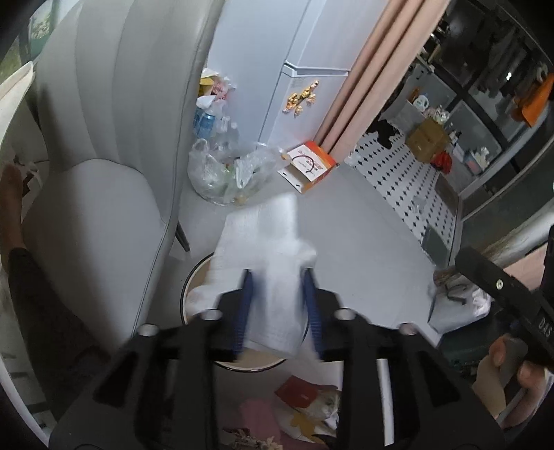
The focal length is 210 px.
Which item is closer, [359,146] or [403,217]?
[403,217]

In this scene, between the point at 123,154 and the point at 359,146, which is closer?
the point at 123,154

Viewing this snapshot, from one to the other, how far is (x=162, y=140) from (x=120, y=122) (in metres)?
0.19

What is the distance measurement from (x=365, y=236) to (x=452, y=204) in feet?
5.24

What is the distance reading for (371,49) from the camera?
0.68 metres

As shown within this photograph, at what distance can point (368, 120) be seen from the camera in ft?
3.08

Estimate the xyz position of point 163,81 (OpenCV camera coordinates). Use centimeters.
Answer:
(-14.8, -18.4, 20.4)

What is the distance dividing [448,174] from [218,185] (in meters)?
2.69

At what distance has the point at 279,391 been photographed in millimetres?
597

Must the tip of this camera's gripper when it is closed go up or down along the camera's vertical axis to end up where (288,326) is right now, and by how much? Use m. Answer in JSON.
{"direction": "down", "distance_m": 0.023}

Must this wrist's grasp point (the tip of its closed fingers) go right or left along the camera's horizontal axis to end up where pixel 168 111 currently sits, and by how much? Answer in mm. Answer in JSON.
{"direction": "left", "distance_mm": 140}

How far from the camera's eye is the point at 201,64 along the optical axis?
19.0 centimetres

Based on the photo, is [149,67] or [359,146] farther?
[359,146]

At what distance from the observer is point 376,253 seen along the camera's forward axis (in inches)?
41.88

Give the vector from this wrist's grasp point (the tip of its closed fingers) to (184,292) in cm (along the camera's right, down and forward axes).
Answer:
(-16.4, 9.1, 20.8)

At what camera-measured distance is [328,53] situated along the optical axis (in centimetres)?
59.5

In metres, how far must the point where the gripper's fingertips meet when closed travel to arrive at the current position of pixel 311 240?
0.86

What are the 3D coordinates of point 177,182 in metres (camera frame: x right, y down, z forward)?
(-0.163, -0.063, 0.317)

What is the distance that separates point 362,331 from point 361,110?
110.6 centimetres

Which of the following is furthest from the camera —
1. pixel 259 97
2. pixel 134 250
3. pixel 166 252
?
pixel 259 97

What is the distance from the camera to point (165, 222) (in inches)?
14.35

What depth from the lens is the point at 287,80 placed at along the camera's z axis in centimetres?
62.7

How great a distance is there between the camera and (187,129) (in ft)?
0.83

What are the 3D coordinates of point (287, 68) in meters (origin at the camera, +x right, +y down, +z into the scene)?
(0.037, -0.526, 0.592)

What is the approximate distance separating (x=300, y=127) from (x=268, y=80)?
0.33 metres

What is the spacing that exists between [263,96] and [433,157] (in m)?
2.14

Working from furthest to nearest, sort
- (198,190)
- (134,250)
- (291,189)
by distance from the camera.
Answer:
(291,189)
(198,190)
(134,250)
